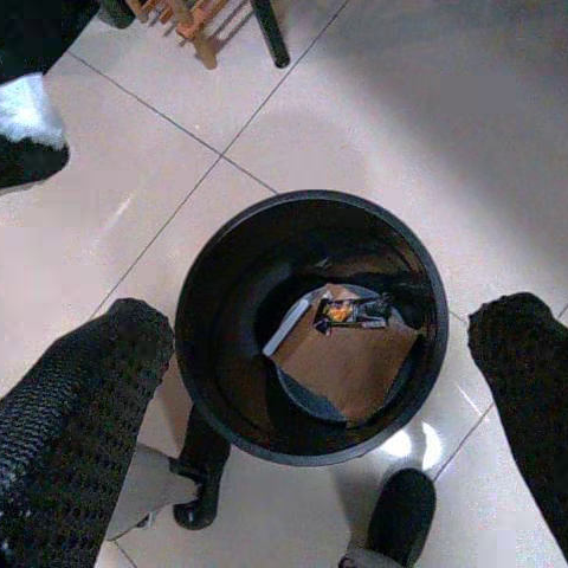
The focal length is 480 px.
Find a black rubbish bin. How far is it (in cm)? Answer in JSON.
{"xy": [297, 241], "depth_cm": 54.3}
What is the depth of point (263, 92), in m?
0.78
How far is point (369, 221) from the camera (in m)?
0.46
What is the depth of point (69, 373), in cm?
6.9
